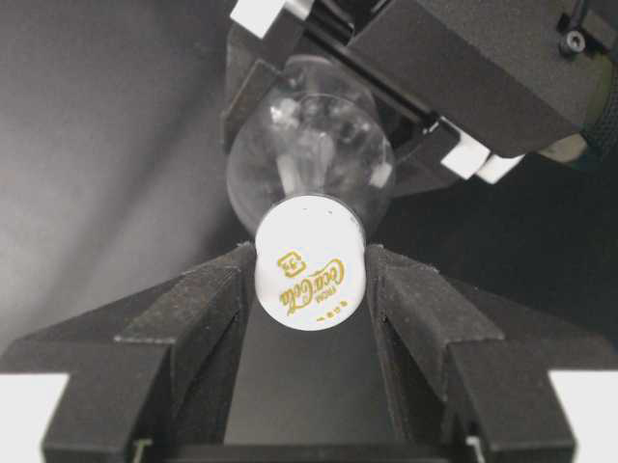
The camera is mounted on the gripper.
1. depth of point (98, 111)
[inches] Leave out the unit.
13.7
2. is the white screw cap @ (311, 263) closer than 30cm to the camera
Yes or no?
Yes
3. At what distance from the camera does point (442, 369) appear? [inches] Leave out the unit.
3.8
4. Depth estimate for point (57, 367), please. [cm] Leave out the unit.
8.2
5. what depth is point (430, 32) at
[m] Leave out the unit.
0.158
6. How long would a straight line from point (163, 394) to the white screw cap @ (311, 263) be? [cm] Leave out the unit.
8.5
